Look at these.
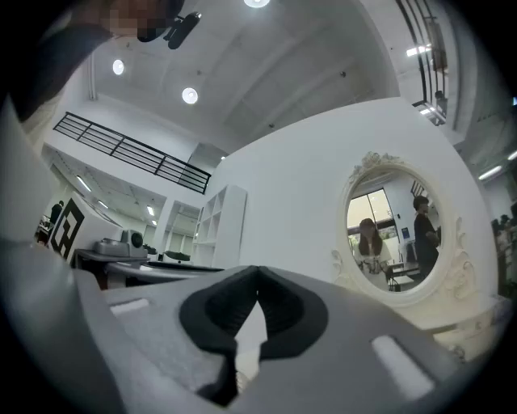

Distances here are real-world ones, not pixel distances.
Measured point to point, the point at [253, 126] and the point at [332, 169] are 4.73 metres apart.
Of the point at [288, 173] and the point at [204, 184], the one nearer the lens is the point at [288, 173].
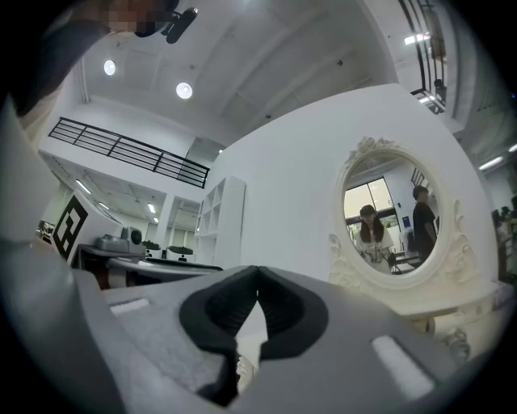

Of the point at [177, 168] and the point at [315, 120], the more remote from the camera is the point at [177, 168].
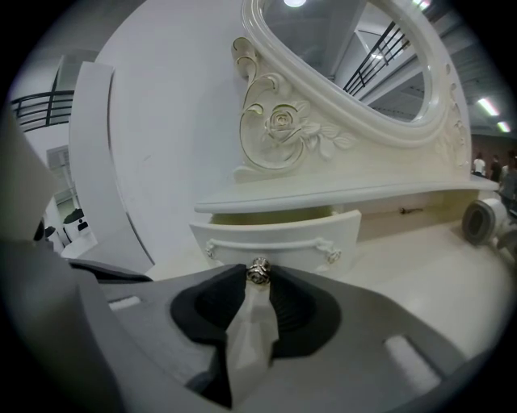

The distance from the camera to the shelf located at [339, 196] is 0.09 metres.
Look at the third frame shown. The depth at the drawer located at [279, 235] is 0.10 metres.
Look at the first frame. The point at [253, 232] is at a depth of 1.11 metres.
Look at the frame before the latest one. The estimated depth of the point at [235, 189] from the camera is 1.33 metres.
